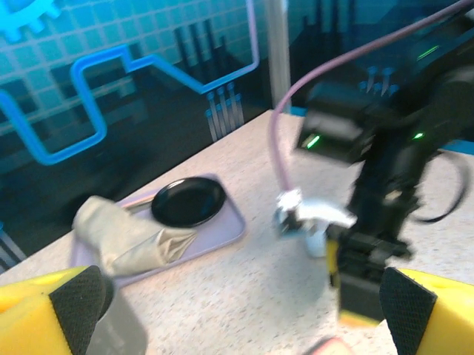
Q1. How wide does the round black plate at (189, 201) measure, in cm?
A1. I'd put it at 14.2 cm.

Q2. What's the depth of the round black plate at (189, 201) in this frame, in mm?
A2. Somewhere near 580 mm.

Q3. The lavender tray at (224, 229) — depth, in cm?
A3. Estimated at 51.7 cm.

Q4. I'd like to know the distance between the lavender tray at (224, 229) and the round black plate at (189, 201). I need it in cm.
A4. Around 10.6 cm, point to point.

